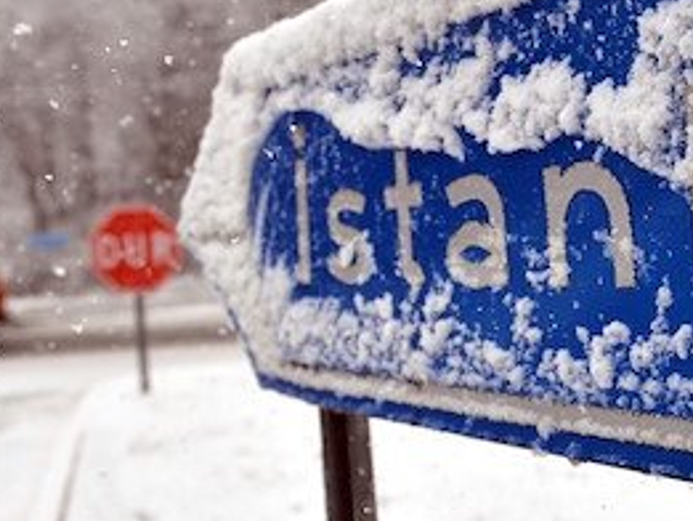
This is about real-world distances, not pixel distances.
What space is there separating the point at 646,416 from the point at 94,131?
167 ft

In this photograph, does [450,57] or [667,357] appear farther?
[450,57]

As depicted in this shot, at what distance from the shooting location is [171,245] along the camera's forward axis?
1006 centimetres

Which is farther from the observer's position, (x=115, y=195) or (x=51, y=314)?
(x=115, y=195)

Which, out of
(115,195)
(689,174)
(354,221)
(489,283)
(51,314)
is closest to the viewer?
(689,174)

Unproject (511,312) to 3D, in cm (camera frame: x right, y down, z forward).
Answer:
(18, 6, 111)

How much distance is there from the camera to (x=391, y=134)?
4.24ft

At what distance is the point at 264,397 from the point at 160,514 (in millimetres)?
3615

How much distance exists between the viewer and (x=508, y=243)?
1.11 m

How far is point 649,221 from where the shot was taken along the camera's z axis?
35.6 inches

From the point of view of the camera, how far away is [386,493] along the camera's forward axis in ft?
18.5

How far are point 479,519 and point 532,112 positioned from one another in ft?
13.9

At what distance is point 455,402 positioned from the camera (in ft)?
4.00

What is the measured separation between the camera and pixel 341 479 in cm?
167

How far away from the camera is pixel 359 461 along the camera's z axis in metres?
1.66

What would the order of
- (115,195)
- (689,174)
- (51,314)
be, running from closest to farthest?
(689,174)
(51,314)
(115,195)

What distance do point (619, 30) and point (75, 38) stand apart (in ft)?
164

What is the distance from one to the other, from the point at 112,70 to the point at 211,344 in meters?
34.1

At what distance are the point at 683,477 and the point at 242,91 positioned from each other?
1.07 meters

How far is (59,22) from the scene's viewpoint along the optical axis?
160 ft

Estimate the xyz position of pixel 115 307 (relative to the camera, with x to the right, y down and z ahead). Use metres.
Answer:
(-5.82, 1.21, 26.72)

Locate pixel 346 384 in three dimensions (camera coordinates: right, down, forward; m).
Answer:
(0.00, 0.18, 1.46)

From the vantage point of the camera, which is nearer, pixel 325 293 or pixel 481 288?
pixel 481 288
